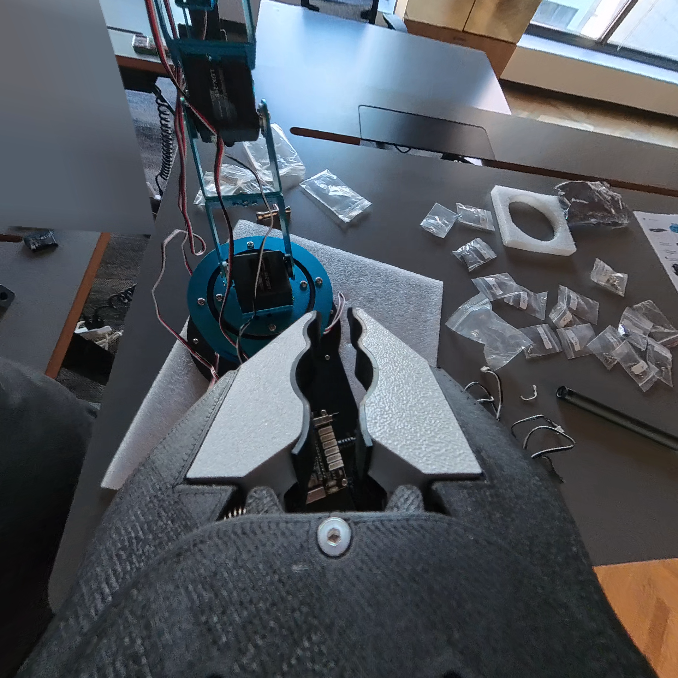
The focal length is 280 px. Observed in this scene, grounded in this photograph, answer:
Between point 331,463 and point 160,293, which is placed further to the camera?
point 160,293

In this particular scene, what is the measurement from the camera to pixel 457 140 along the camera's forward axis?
52.5 centimetres

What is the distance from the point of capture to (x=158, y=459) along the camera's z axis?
6.7cm

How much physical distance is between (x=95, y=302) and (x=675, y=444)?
1.846m

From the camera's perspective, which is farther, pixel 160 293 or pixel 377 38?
pixel 377 38

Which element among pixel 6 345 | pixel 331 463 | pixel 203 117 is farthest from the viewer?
pixel 6 345

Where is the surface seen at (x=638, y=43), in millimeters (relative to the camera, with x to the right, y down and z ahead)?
(2935, -2887, 2783)

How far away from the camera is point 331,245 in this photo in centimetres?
37.9

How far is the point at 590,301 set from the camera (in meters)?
0.419

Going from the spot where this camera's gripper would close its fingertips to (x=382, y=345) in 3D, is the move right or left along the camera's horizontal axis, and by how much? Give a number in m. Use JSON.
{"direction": "right", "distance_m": 0.018}

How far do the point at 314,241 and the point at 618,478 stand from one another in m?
0.452

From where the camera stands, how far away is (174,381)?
0.275 meters

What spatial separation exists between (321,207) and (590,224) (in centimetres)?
46.3

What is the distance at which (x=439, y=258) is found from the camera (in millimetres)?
403

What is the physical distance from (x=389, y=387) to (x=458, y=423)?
2.2cm

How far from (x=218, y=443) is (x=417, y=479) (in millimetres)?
48

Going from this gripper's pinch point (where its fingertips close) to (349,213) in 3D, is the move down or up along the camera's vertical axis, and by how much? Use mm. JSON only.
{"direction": "up", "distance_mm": 164}

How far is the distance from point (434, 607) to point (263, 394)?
61mm

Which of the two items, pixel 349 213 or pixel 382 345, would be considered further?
pixel 349 213

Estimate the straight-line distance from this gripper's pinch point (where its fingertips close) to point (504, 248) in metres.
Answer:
0.399

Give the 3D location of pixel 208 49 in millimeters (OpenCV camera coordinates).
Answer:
(-83, -185, 182)

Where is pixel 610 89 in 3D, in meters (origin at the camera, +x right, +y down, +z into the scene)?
(2.736, -2.515, 2.872)

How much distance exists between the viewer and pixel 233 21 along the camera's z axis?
222.9 cm

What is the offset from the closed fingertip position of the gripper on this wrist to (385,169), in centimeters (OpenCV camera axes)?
(7.6, -26.0, 30.6)

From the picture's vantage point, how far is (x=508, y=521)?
56 millimetres

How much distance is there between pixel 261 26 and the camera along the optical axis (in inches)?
50.55

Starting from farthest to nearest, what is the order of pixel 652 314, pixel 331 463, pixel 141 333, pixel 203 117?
pixel 652 314, pixel 141 333, pixel 331 463, pixel 203 117
